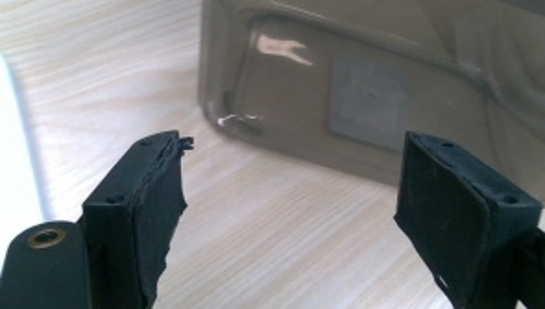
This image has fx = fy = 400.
Q: Distance of point (x=473, y=206) from the lens (m)? A rough figure will do.
A: 0.07 metres
Q: Which one's nearer, point (x=137, y=206) or point (x=418, y=193)?
A: Point (x=137, y=206)
Q: I need to know which is nearer the camera, point (x=464, y=200) or point (x=207, y=278).
A: Point (x=464, y=200)
